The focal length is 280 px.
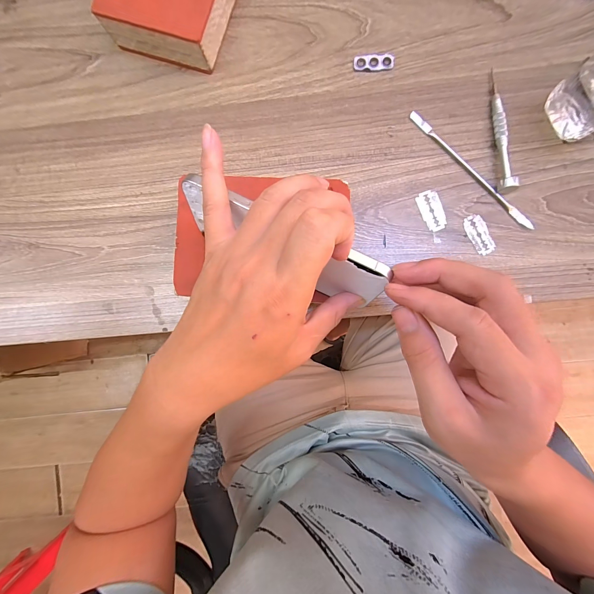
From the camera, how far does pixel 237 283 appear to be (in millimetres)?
161

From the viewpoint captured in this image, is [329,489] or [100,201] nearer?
[329,489]

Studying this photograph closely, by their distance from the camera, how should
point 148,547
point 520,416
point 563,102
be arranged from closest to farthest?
1. point 520,416
2. point 148,547
3. point 563,102

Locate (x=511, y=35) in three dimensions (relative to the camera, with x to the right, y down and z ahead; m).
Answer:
(0.226, -0.276, 0.298)

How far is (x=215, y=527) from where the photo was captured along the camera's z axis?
521mm

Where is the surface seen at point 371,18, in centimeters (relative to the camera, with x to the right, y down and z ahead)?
(8.0, -29.9, 30.4)

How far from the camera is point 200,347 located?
0.566 ft

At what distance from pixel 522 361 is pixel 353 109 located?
0.939 ft

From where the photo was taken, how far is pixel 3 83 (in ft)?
1.04

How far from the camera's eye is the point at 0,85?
0.32m

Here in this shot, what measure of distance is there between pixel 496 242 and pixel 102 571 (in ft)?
1.54

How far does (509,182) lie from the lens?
27.8 centimetres

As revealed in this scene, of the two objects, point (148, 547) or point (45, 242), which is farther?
point (45, 242)

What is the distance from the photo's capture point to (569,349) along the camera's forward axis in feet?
3.43

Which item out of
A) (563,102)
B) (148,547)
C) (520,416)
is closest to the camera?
(520,416)

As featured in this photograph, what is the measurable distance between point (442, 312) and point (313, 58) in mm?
311

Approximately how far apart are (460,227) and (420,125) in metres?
0.12

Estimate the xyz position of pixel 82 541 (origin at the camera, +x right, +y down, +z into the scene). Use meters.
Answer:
(-0.193, 0.220, 0.254)

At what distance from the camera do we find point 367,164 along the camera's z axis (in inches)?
11.83

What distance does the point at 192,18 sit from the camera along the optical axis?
0.27 meters

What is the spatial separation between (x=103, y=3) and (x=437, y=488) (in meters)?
0.61

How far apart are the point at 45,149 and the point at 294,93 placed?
0.28 meters
